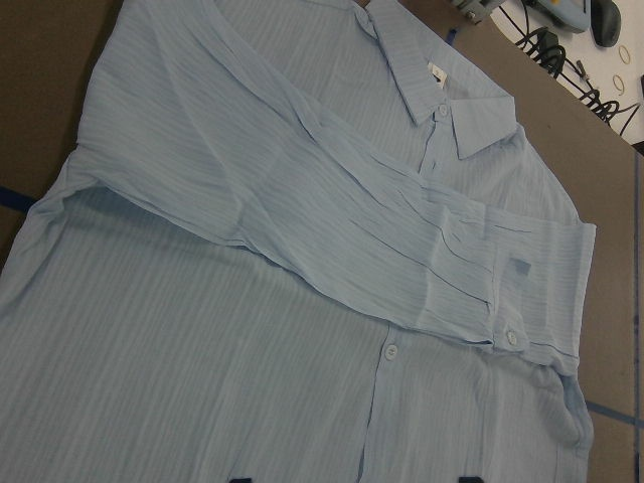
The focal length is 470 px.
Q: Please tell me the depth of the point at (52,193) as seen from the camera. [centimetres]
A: 27 cm.
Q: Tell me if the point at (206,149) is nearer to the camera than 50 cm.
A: Yes.
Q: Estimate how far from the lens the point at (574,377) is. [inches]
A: 20 in.
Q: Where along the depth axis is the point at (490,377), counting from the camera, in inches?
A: 17 in.
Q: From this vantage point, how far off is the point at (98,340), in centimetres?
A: 27 cm.
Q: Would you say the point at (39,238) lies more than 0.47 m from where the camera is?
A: No.
